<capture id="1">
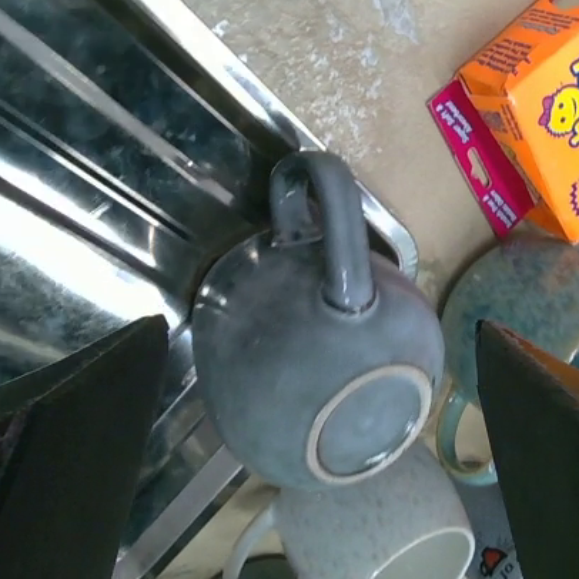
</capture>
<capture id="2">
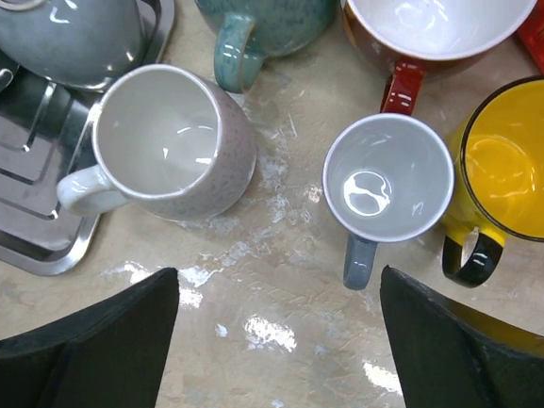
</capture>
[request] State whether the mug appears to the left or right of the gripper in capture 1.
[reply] right
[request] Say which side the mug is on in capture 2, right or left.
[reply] left
